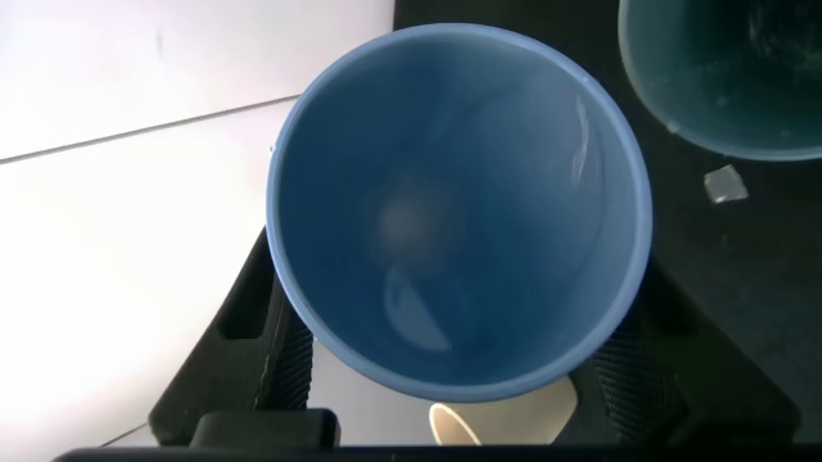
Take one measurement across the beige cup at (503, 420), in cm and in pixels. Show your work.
True size: about 11.8 cm
Edge pixels: (433, 435), (575, 406)
Size in the image = sqrt((575 - 433)^2 + (435 - 406)^2) = 145 px
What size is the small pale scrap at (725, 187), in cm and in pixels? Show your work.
True size: about 1.5 cm
Edge pixels: (718, 170), (731, 201)
Size in the image = sqrt((731 - 718)^2 + (201 - 170)^2) = 34 px
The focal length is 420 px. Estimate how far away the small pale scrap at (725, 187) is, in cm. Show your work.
Depth = focal length * true size / size in the image = 420 * 1.5 / 34 = 18.5 cm
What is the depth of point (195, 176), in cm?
40.6
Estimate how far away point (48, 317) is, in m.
0.435
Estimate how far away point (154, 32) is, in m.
0.325
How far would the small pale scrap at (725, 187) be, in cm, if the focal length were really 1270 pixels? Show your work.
Depth = focal length * true size / size in the image = 1270 * 1.5 / 34 = 56.0 cm
